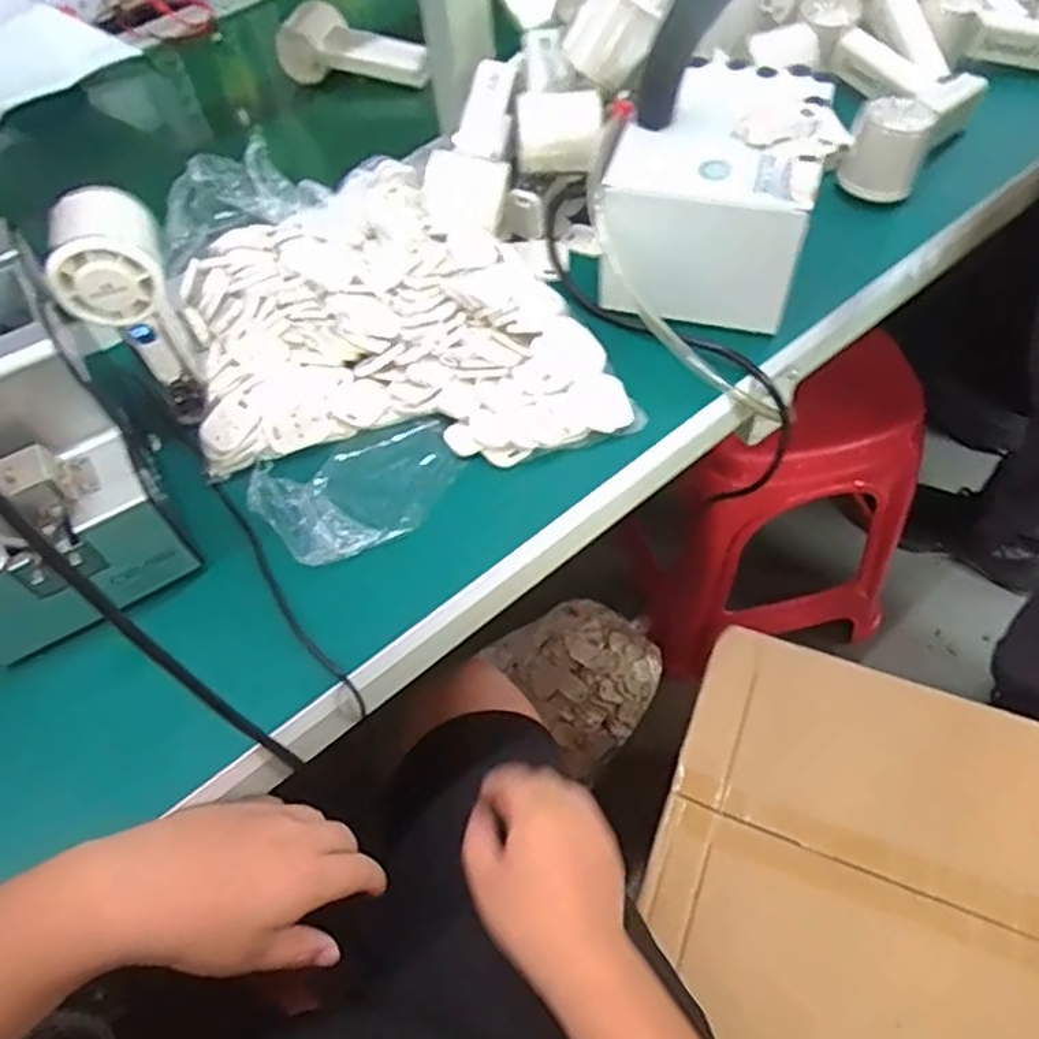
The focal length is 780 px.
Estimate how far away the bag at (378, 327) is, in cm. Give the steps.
Endpoints: (254, 139), (425, 518)
Real span ≈ 30.0 cm
Apparent span = √((425 − 254)² + (518 − 139)²) = 416 px
Depth = focal length × real span / apparent span = 780 × 30.0 / 416 = 56.2 cm
